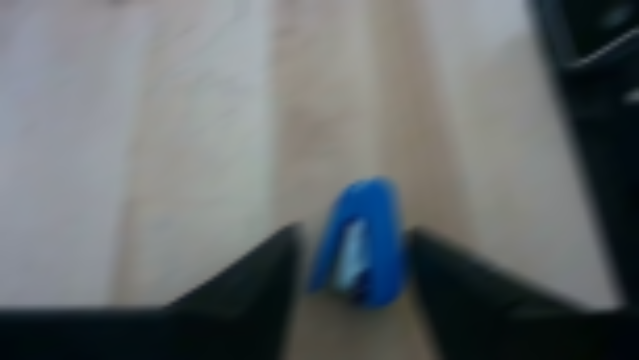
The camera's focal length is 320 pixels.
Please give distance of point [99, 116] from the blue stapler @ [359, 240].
About 9.7 cm.
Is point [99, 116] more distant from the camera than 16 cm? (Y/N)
N.
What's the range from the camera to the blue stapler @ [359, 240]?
About 10.6 cm.
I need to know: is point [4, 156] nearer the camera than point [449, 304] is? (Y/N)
N.
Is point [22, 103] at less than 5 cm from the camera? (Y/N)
N.
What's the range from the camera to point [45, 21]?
About 11.4 cm.
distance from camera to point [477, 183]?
About 13.6 cm.
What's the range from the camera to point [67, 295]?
About 9.3 cm.
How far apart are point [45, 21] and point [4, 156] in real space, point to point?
About 5.1 cm.
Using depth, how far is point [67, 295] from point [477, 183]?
About 15.0 cm.
